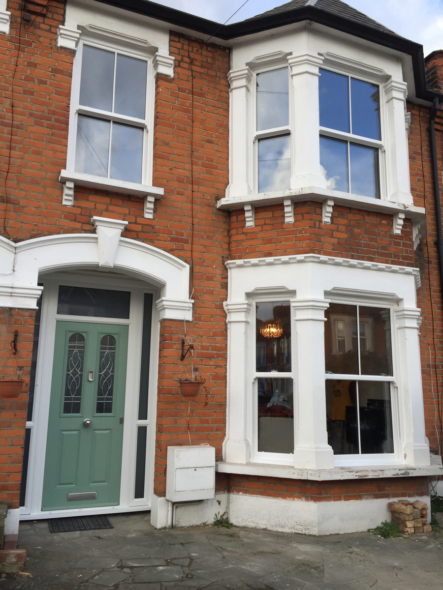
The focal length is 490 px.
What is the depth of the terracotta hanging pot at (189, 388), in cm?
535.9
